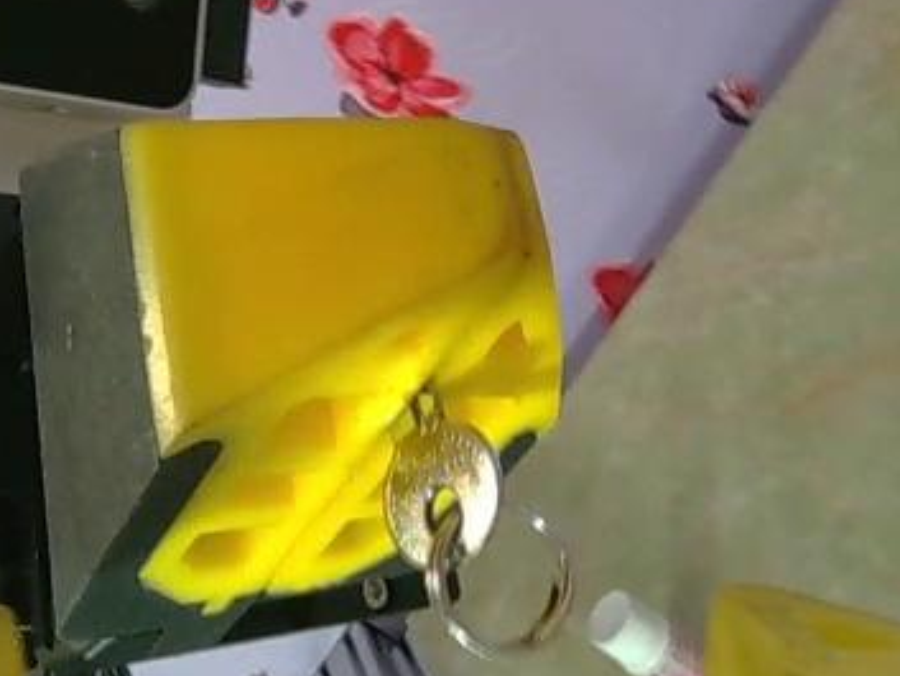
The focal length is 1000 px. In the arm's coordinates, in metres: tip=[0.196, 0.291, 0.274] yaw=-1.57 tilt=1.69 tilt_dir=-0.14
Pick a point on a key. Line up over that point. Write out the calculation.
Key: at (434, 483)
Spot straight below the gripper: (362, 643)
Error right in the image: about 0.014 m
Error up in the image: about 0.010 m
Image right, in the arm's axes = (cos(yaw), sin(yaw)) = (cos(-1.57), sin(-1.57)) = (0.001, -1.000)
Image up, in the arm's axes = (-sin(yaw), cos(yaw)) = (1.000, 0.001)
Move = error right * image right + error up * image up = 0.014 * (0.001, -1.000) + 0.010 * (1.000, 0.001) = (0.010, -0.014) m
Target = tip + move = (0.196, 0.291) + (0.010, -0.014) = (0.206, 0.277) m
Length of the move = sqrt(0.010^2 + (-0.014)^2) = 0.017 m
Lined up already (within 0.02 m)? 0.017 < 0.02, so yes
